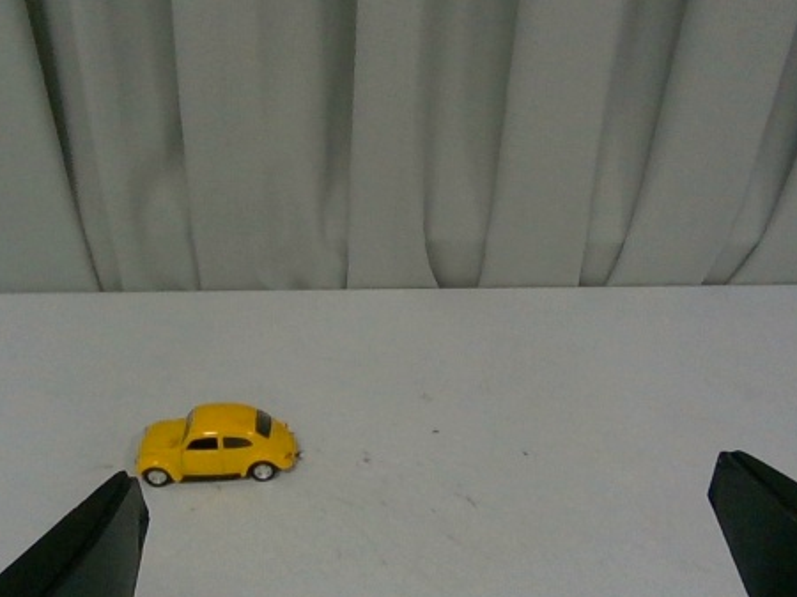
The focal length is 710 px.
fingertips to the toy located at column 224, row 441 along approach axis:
26.2 cm
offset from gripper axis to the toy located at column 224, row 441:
left by 8.1 cm / down by 21.3 cm
